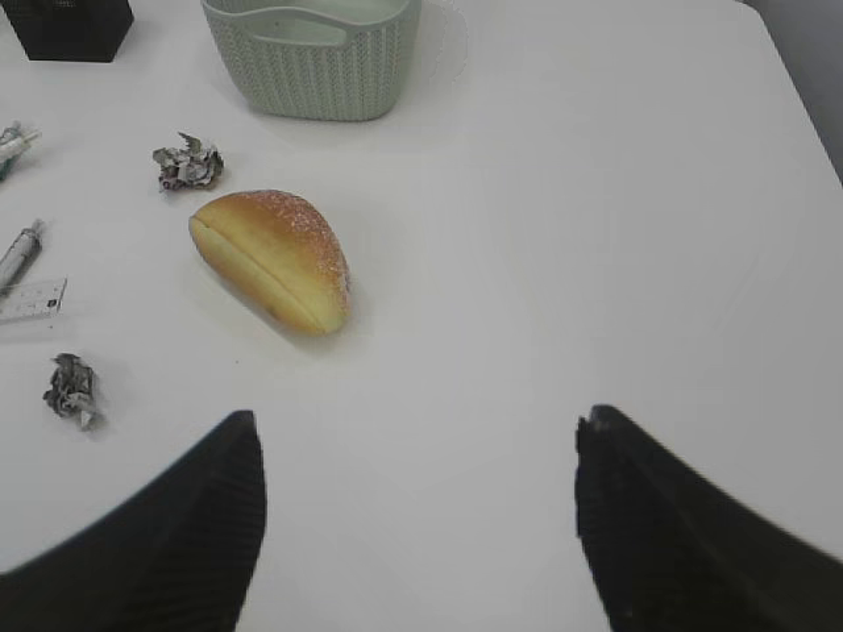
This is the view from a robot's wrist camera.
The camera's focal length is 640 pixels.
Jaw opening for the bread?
66 mm
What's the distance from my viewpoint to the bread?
361 mm
